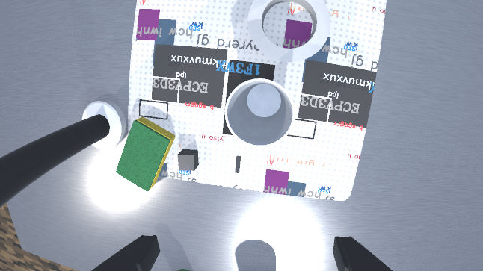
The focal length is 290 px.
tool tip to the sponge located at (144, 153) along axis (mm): 342
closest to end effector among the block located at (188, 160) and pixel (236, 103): pixel (236, 103)
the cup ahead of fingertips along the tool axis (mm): 366
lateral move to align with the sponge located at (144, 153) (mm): 197 to the left
